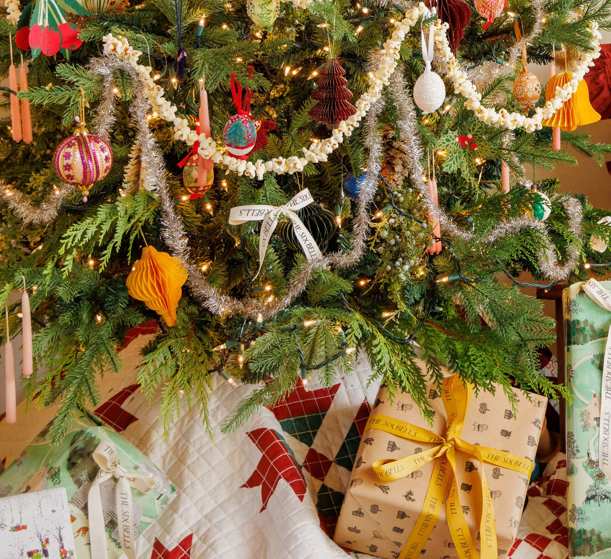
Estimate the camera's range to the printed ribbon bow at (x=273, y=221).
1.042 meters.
How far does the pink taper candle at (x=10, y=378) lie from the point of view of this shot?
1.005 meters.
What distance separates pixel (x=353, y=79) from the camera?
1.101 meters.
Estimate the camera's range to pixel (x=586, y=379).
1.185 meters.
